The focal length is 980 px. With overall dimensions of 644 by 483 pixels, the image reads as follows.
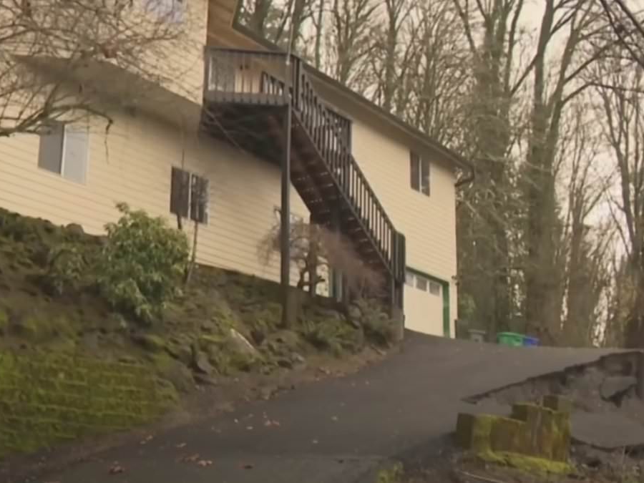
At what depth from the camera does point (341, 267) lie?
684 inches

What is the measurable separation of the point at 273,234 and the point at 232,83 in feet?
9.76

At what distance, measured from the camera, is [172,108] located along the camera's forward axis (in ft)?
54.3

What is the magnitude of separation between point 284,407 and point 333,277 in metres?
6.42

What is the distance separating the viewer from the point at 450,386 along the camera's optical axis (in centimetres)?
1412

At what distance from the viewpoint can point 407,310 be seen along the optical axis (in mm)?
22277

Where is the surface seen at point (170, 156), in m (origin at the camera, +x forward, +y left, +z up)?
(17.70, 2.74, 1.54)

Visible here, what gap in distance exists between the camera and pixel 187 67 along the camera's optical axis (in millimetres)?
15964

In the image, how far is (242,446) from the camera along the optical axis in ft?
34.0

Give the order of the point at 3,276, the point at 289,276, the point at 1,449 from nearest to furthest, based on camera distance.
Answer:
the point at 1,449 → the point at 3,276 → the point at 289,276

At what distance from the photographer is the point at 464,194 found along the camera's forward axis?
96.0ft

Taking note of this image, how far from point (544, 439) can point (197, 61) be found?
9100mm

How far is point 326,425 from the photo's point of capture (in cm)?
1133

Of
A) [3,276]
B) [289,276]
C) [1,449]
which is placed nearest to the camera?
[1,449]

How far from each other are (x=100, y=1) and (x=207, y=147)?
832 centimetres

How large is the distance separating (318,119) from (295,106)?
0.90 m

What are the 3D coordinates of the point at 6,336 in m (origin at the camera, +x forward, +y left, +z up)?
(11.01, 3.57, -1.08)

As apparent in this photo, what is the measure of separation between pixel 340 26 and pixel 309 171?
13478 mm

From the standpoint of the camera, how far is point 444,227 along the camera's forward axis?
2470 cm

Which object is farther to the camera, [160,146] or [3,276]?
[160,146]

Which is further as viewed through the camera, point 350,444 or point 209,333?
point 209,333

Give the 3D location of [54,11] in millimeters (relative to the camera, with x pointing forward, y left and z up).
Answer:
(9652, 2654, 2276)

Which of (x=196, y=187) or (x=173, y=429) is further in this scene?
(x=196, y=187)
